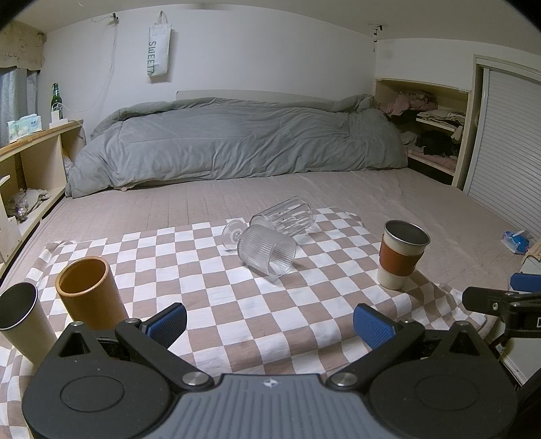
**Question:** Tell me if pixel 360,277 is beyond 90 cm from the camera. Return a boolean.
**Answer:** false

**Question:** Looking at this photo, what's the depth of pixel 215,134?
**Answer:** roughly 104 cm

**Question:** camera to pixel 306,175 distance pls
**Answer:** roughly 116 cm

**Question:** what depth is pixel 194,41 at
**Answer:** roughly 99 cm

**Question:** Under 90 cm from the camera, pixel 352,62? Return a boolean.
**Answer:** false

